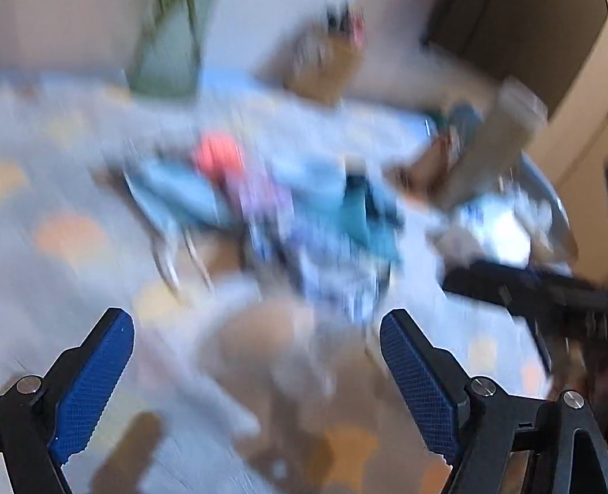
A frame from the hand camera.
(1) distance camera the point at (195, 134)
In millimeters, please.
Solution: 354
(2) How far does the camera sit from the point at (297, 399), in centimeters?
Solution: 22.6
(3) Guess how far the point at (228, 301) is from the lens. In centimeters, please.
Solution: 25.2
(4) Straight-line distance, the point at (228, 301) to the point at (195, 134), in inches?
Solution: 7.9
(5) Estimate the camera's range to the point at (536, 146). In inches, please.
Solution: 59.9
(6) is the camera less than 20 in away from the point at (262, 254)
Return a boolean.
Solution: True
